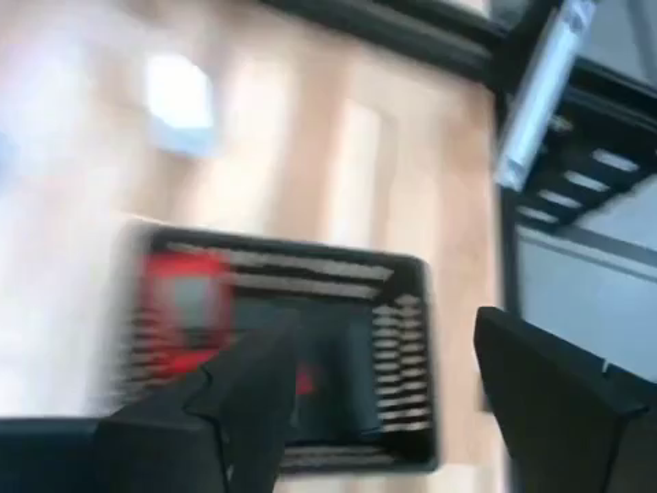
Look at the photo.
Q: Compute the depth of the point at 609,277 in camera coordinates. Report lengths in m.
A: 1.57m
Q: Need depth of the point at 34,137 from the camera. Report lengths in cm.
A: 29cm
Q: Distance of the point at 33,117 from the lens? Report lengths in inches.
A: 12in
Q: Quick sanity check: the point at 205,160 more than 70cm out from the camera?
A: no
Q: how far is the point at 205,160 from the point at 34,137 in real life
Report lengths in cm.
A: 11cm
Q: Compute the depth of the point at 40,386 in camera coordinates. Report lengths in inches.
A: 9in
